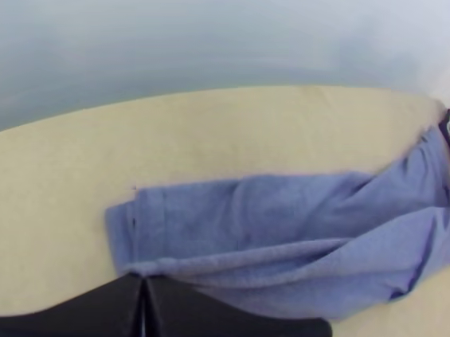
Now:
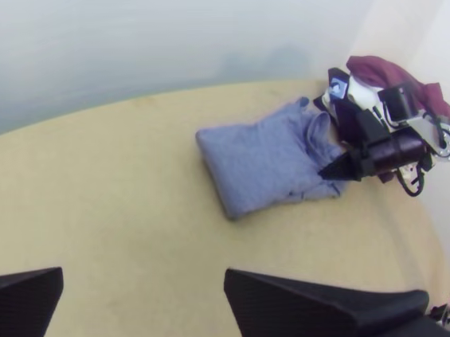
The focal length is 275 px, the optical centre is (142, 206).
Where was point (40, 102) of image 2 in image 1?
[166, 63]
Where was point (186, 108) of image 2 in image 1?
[353, 112]
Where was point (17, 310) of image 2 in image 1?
on the gripper
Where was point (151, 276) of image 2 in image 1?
[338, 330]
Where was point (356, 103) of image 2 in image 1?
out of view
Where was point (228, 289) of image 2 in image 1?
on the gripper
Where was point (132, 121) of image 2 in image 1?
[307, 117]
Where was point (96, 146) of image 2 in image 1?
[275, 144]
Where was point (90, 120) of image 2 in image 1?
[259, 104]
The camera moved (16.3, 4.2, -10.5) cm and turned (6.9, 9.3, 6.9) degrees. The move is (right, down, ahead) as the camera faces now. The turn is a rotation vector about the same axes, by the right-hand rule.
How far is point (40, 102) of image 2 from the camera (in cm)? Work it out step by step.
Same point in image 1: (166, 63)
Lens distortion: too large to triangulate
Depth: about 52.4 cm
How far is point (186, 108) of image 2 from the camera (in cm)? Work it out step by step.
Same point in image 1: (353, 112)
Lens distortion: too large to triangulate
Depth: about 46.7 cm
